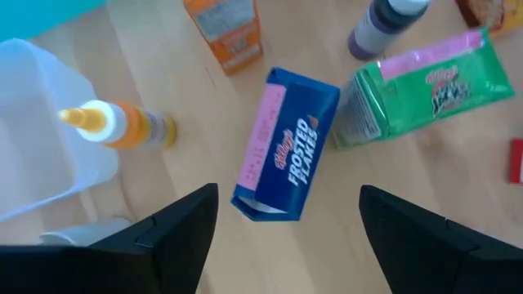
Query: If the right half of the photo were blacked out, could you still see the yellow-capped orange bottle at (117, 125)?
(1) no
(2) yes
Result: 2
Query: If grasping right here misses the yellow-capped orange bottle at (117, 125), was the gripper too far to the left or right in the camera view?
(1) right
(2) left
Result: 1
